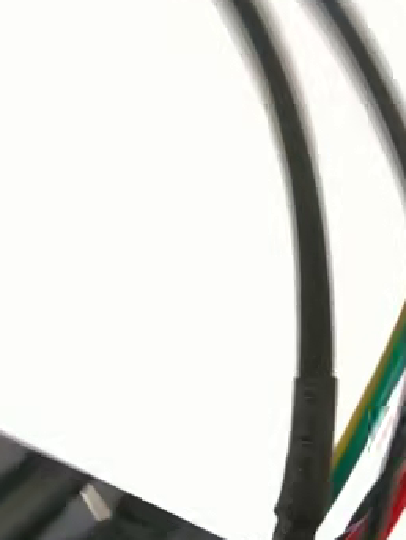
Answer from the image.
I'd like to know the distance between the point at <166, 214> and the point at <137, 177>. Answer in millimetres. Answer: Approximately 25 mm.
the depth at the point at <166, 238> (millimetres)? Answer: 336 mm.
What's the length of the vector from the point at <233, 370> to the point at <181, 210> (millimetres)? Answer: Around 94 mm.
Measure how far the point at <166, 238> and the point at <173, 235> are from each other. Answer in millimetres. Answer: About 6 mm apart.
Given 500 mm, is the point at <137, 177> nearer the camera than that? Answer: yes
What is the distance between the camera and the point at <173, 235> (millimetres)? Answer: 332 mm, roughly.
How far into the scene is the point at <181, 210>, counting from the camera (millimetres)? Answer: Somewhere near 323 mm.
